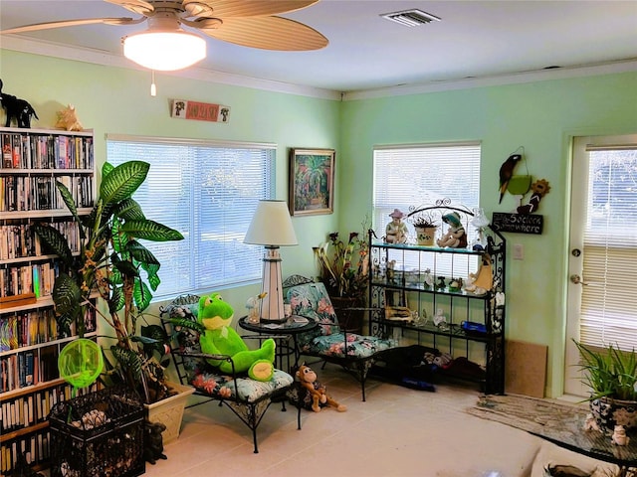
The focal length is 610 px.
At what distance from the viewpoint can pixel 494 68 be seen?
14.4 ft

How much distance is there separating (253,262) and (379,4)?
8.97 ft

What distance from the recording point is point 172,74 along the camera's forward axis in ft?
13.9

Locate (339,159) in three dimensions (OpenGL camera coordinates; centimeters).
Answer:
(20, 75, -578)

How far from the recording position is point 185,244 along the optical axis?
14.7ft

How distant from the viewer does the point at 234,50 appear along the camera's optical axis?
3.76m

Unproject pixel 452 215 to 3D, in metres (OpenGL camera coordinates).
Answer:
(1.08, 0.19, -4.89)

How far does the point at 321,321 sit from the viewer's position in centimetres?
499

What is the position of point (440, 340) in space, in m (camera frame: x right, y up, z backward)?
(1.04, -0.87, -5.20)

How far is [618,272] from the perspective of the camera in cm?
436

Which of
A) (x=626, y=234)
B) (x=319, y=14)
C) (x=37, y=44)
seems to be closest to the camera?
(x=319, y=14)

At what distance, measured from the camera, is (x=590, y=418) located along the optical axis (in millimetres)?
3021

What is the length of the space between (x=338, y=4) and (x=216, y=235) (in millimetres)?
2400

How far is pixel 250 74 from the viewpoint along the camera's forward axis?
4629 mm

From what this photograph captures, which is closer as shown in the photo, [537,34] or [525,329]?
[537,34]

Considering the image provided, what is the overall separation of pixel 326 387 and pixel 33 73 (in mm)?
3052

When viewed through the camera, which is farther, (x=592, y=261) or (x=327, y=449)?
(x=592, y=261)

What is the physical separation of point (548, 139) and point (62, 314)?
352cm

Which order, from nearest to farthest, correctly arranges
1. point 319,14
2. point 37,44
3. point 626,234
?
point 319,14, point 37,44, point 626,234

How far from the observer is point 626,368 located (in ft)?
10.1

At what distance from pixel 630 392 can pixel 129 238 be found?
9.33ft

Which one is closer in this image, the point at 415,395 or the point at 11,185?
the point at 11,185

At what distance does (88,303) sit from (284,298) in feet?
5.83
